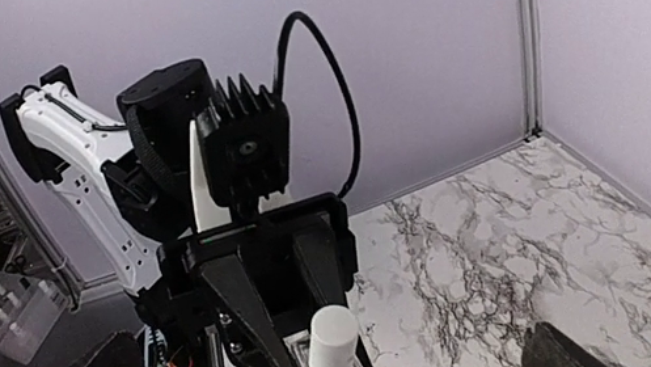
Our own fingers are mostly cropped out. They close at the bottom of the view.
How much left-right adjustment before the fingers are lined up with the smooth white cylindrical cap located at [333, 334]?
Right by 1 millimeter.
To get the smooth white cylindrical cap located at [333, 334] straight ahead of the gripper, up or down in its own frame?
Shift down.
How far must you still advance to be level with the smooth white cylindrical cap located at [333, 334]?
31 millimeters.
